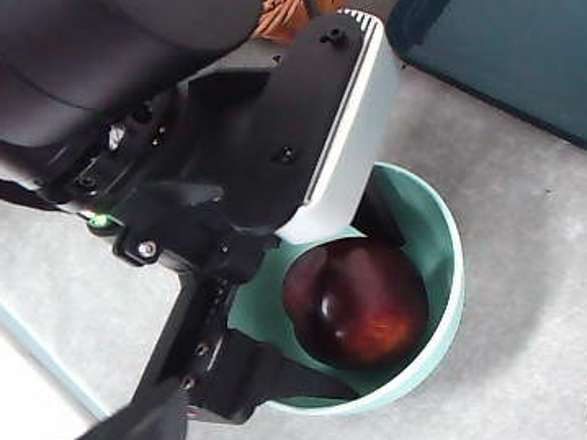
Is the plum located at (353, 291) skinnier than 42 millimetres?
(a) No (b) Yes
a
In the camera's frame, what displacement brings the plum located at (353, 291) to where the green bowl located at (424, 216) is? Give left/right, up/down and forward/back.
(a) left: 31 millimetres, down: 32 millimetres and forward: 20 millimetres (b) right: 31 millimetres, down: 32 millimetres and forward: 20 millimetres (c) right: 31 millimetres, up: 32 millimetres and forward: 20 millimetres (d) left: 31 millimetres, up: 32 millimetres and forward: 20 millimetres
c
